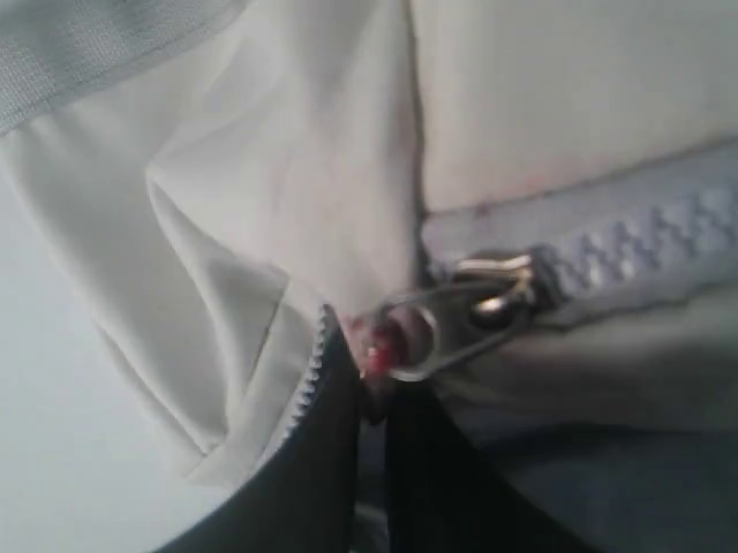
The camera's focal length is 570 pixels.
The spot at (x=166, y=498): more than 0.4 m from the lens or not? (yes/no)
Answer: No.
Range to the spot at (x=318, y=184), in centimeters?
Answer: About 15.3 cm.
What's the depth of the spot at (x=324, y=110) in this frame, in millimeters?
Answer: 148 mm from the camera.
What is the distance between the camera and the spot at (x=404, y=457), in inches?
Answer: The depth is 3.2 in.
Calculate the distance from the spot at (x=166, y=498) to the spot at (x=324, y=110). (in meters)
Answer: Around 0.135 m.
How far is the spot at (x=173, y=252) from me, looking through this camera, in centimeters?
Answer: 17.2 cm from the camera.
